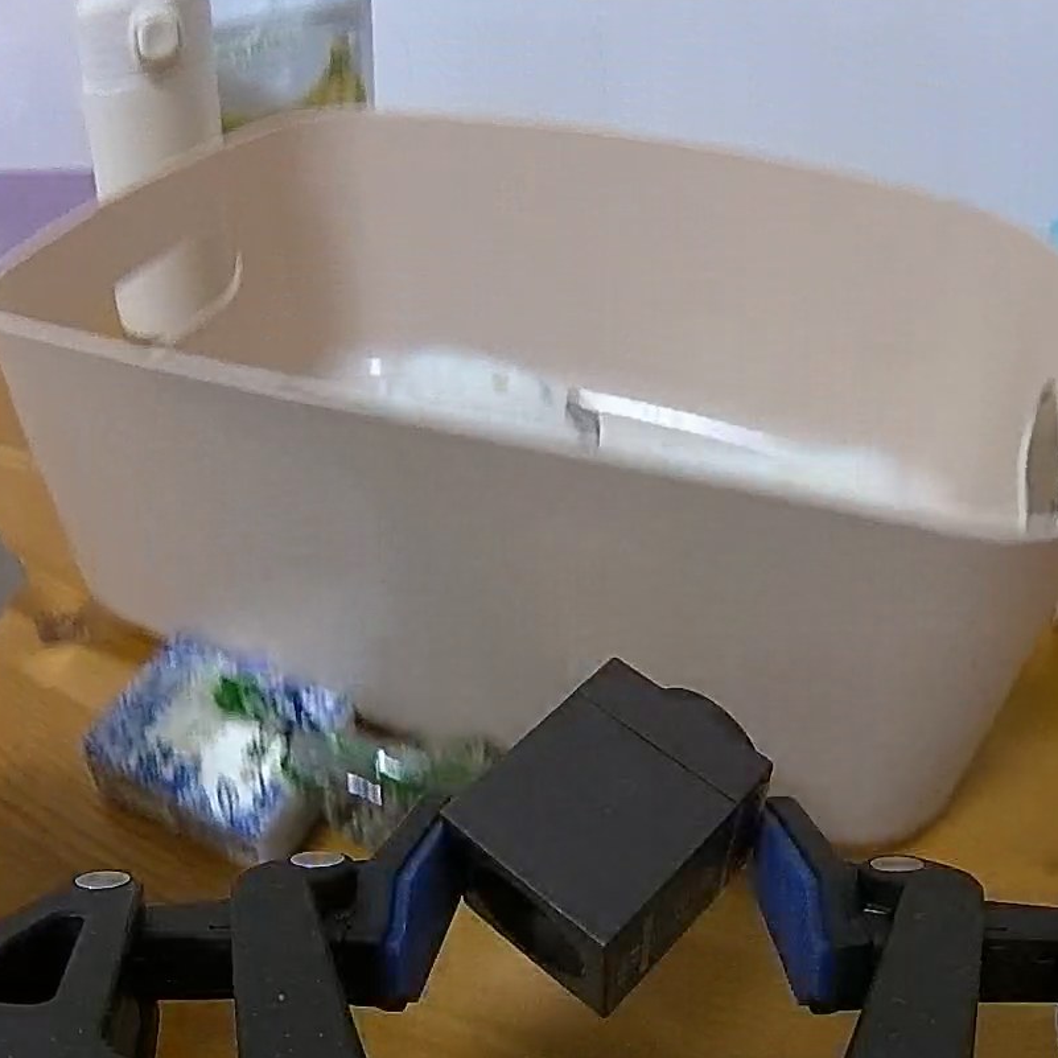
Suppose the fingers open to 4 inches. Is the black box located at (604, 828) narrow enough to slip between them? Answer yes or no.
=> yes
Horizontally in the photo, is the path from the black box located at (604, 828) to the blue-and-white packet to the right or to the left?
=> left
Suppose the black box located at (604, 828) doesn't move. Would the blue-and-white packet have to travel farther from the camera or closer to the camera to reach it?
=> closer
